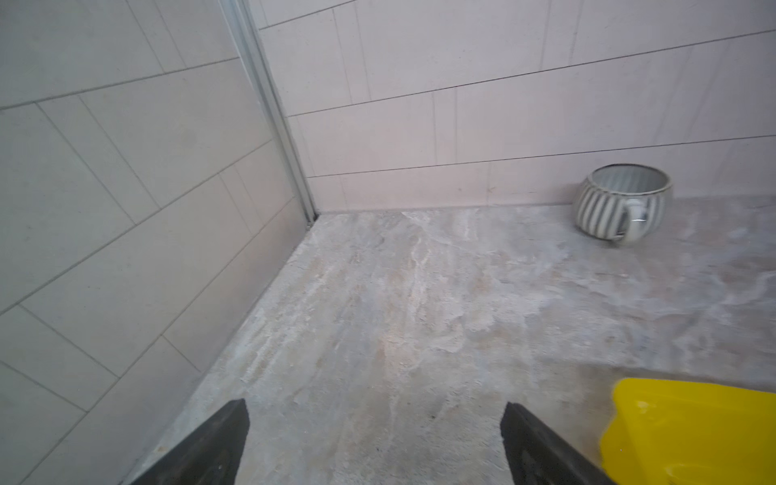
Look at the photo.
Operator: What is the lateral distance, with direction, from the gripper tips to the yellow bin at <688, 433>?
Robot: 19.6 centimetres to the right
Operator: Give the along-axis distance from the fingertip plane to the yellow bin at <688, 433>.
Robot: about 4.2 centimetres
